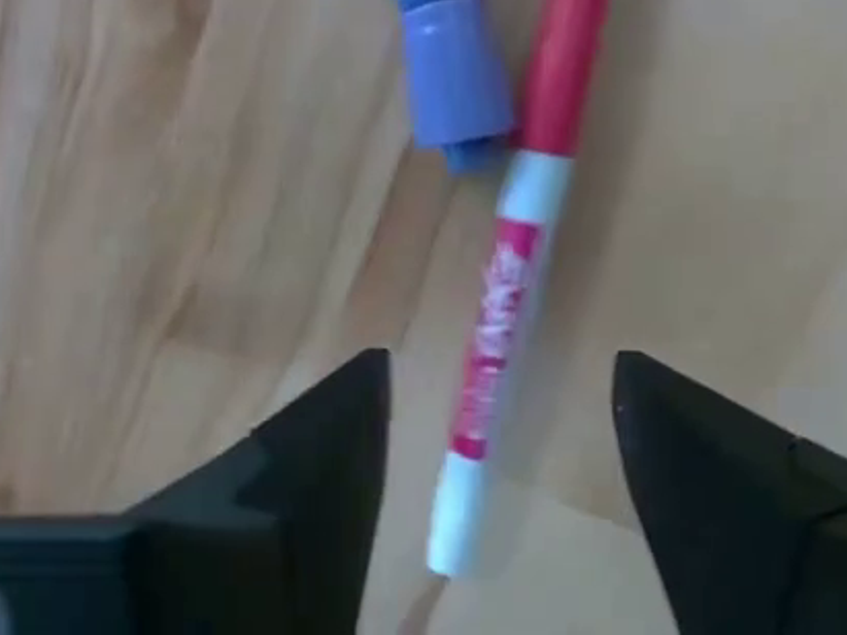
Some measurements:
To point right at the red-and-white marker at column 507, row 264, the image-frame shift for the gripper is up.
The approach-axis offset between the TCP and the red-and-white marker at column 507, row 264 is 0.023m.
